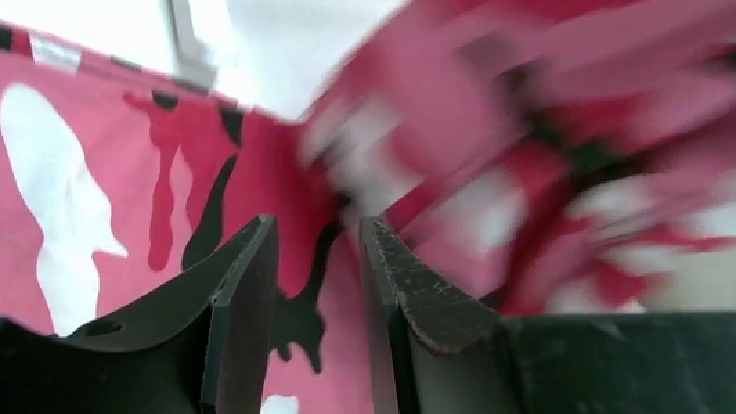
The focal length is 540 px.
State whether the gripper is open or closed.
Open, at least partly
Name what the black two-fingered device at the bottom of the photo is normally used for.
Gripping and picking up objects
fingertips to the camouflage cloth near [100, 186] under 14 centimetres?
no
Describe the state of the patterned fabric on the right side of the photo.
The fabric on the right is bunched up and creased rather than lying flat.
